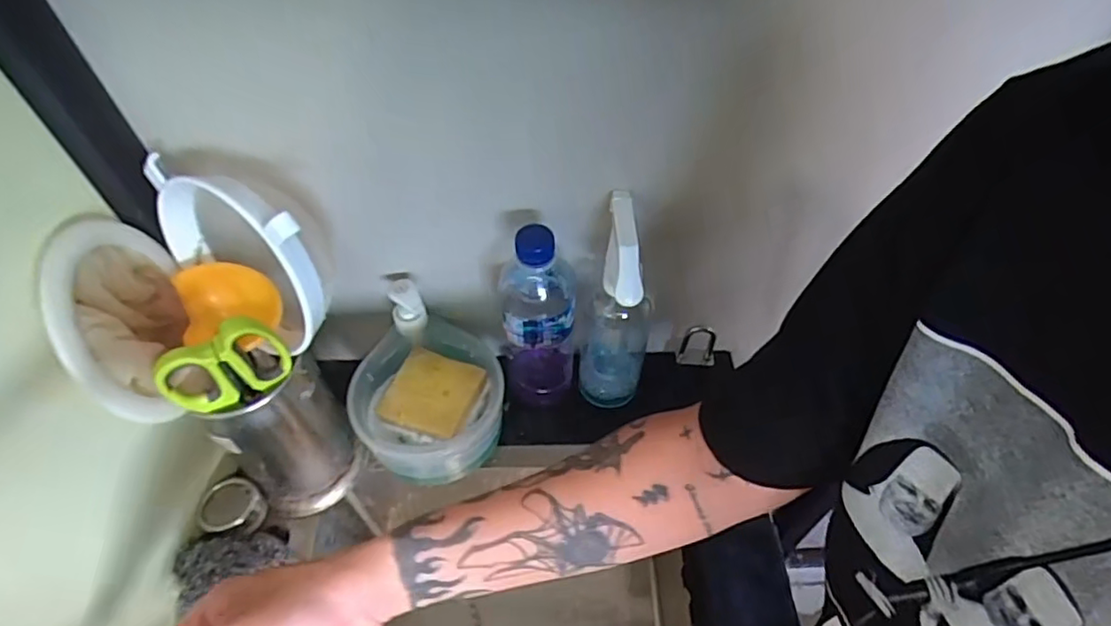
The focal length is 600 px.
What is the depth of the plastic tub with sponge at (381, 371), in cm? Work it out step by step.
Edge pixels: (431, 316), (431, 484)
Actual span ≈ 16.3 cm
Span in the image = 484 - 316 = 168 px
Depth = focal length * actual span / span in the image = 600 * 16.3 / 168 = 58.2 cm
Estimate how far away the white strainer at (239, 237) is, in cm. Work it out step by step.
Edge pixels: (143, 165), (328, 310)
Actual span ≈ 17.7 cm
Span in the image = sqrt((328 - 143)^2 + (310 - 165)^2) = 235 px
Depth = focal length * actual span / span in the image = 600 * 17.7 / 235 = 45.2 cm
